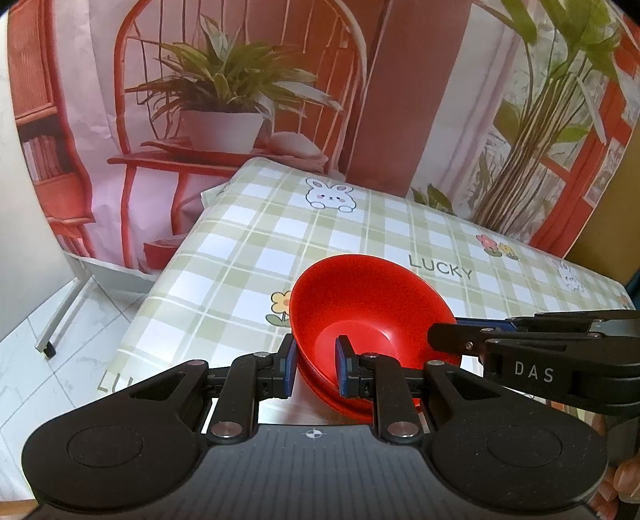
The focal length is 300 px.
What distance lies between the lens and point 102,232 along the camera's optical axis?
0.508 meters

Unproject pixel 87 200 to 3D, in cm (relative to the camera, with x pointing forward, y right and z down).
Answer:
(46.4, -47.4, -14.2)

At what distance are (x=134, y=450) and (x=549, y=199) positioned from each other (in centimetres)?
58.7

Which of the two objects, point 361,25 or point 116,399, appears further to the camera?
point 361,25

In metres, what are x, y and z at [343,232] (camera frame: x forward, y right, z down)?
(0.340, 0.029, -0.043)

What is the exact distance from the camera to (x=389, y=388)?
0.077m

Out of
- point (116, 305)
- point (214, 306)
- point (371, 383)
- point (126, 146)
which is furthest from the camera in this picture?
point (116, 305)

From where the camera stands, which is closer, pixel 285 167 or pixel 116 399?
pixel 116 399

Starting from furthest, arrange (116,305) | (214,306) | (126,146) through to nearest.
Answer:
(116,305) > (126,146) > (214,306)

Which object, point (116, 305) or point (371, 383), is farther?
point (116, 305)

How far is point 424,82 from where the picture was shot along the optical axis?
1.056 ft

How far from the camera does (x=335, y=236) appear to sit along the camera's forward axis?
0.330 meters

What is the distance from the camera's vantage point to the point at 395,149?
415 millimetres

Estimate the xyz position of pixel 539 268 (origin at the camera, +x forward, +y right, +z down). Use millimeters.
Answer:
(381, 353, -1)

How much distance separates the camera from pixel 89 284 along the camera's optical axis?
0.734 m

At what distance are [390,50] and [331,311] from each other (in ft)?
1.076

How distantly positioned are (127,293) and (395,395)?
0.895 meters

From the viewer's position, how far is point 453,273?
0.326 meters

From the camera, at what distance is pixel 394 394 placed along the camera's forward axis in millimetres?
74

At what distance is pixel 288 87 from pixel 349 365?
0.380m

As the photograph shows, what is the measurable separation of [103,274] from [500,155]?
3.136 feet

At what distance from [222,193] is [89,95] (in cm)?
30.9

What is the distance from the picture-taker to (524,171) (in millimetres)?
380
